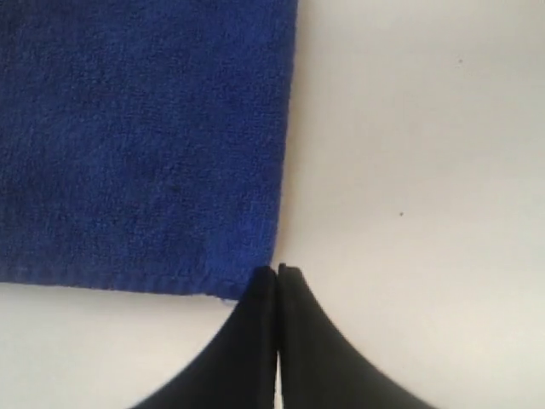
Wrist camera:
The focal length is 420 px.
Find out if the surface at (370, 59) is farther than 7 cm from the camera
True or false? Answer: True
which is deeper the surface at (482, 38) or the surface at (21, 354) Answer: The surface at (482, 38)
Would you say the surface at (459, 266) lies more than 30 cm from where the camera is? True or false? Answer: False
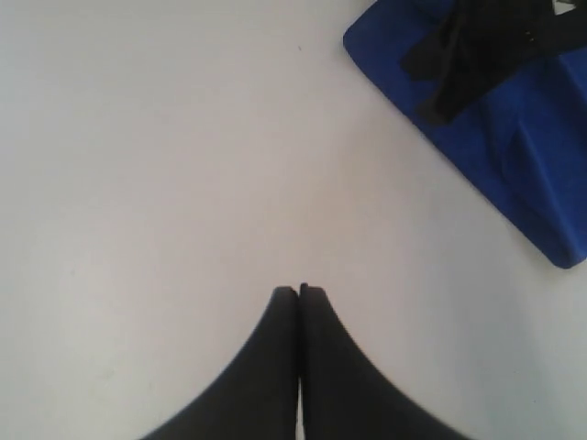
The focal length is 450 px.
Find out if the surface at (253, 344) is farther than 3.9 cm from the camera
True or false? Answer: True
Would you say the surface at (193, 56) lies more than 24 cm from where the camera is? True or false? Answer: True
